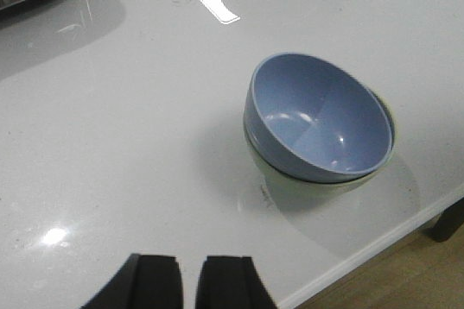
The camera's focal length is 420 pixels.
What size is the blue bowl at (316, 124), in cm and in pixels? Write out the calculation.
Actual size ≈ 13.2 cm
Opposite edges: (246, 102), (392, 139)
Size in the image = √((392 - 246)² + (139 - 102)²) = 151 px
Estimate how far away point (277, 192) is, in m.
0.408
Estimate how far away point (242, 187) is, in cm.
41.3
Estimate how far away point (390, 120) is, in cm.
37.6
